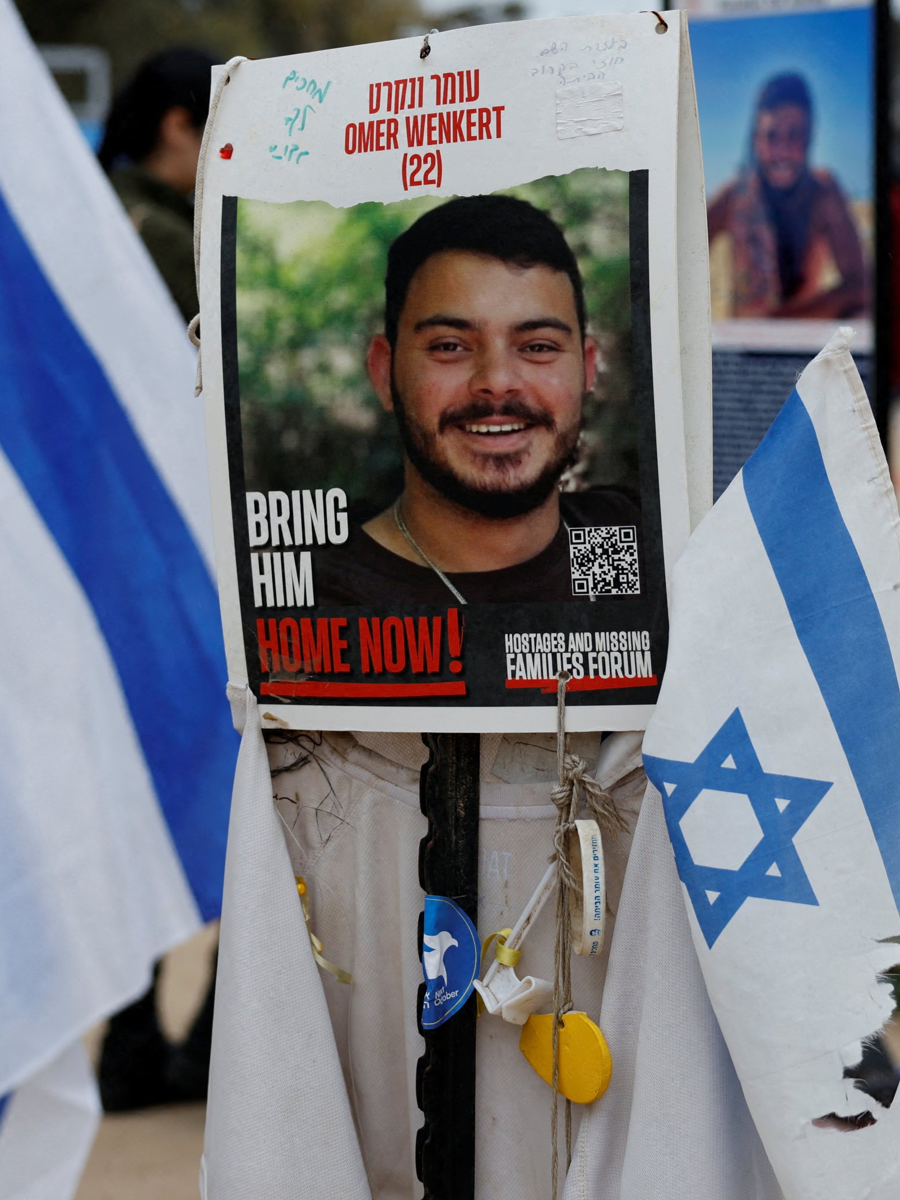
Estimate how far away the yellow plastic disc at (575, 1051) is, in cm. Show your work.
Edges: (575, 1010), (575, 1102)
Physical size ≈ 8.0 cm
Apparent size = 1102 - 1010 = 92 px
Focal length ≈ 1900 px
Distance from the camera = focal length * physical size / apparent size = 1900 * 8.0 / 92 = 165.2 cm
